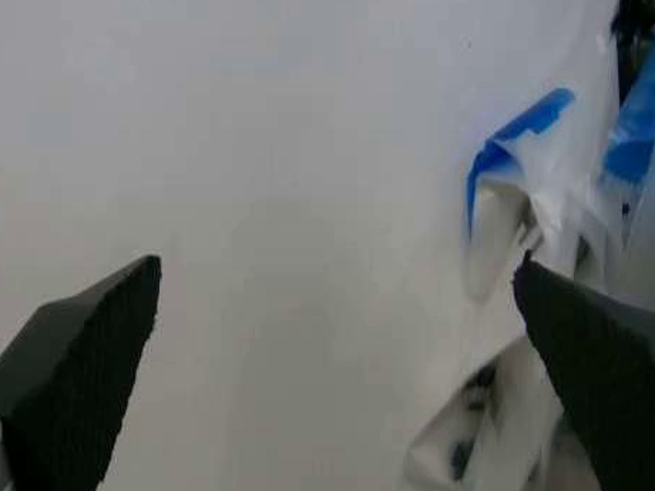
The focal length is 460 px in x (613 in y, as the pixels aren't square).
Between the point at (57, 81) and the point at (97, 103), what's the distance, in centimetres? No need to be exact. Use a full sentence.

The Euclidean distance from the point at (57, 81) to the point at (97, 103) measures 4 centimetres.

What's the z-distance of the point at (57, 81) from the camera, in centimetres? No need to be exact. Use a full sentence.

The camera sees the point at (57, 81) at a depth of 43 centimetres.

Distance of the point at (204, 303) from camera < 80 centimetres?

Yep

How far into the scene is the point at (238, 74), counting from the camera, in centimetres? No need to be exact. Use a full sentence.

The distance from the camera to the point at (238, 74) comes out to 43 centimetres.

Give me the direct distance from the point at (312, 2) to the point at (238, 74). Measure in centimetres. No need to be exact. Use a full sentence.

The 3D distance between the point at (312, 2) and the point at (238, 74) comes to 8 centimetres.

